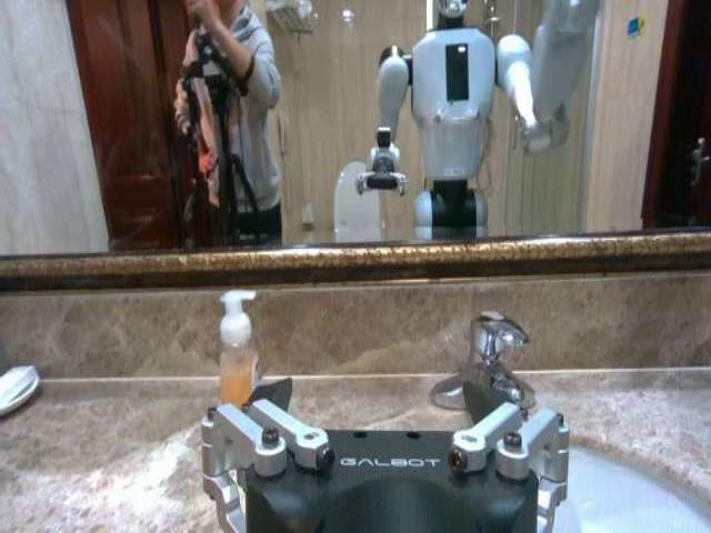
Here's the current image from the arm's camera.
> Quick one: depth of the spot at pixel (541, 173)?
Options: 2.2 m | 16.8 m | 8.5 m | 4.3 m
2.2 m
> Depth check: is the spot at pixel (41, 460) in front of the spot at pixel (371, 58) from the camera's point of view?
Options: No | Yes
Yes
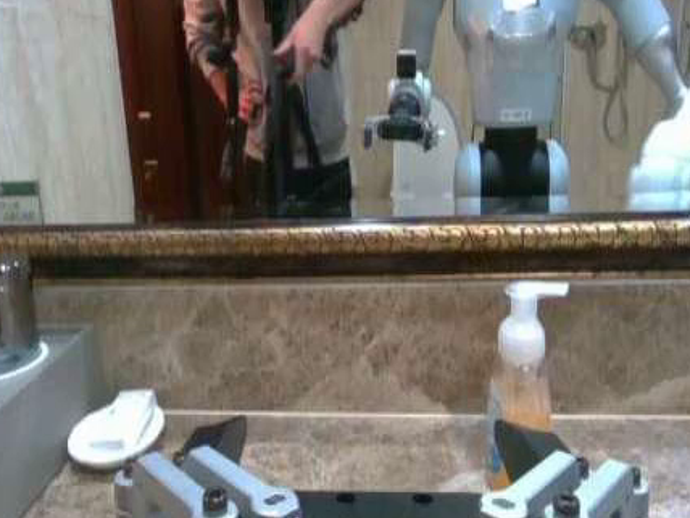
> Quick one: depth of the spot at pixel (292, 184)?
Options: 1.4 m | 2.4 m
1.4 m
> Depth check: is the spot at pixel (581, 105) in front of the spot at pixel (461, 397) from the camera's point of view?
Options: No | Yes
No
